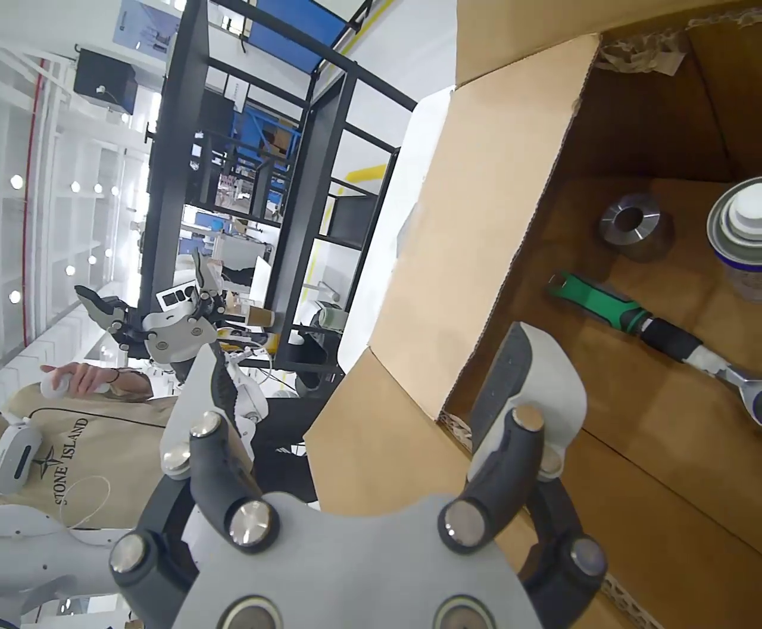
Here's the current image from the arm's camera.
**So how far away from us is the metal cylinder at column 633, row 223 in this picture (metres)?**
0.205 m.

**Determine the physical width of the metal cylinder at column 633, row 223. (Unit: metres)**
0.038 m.

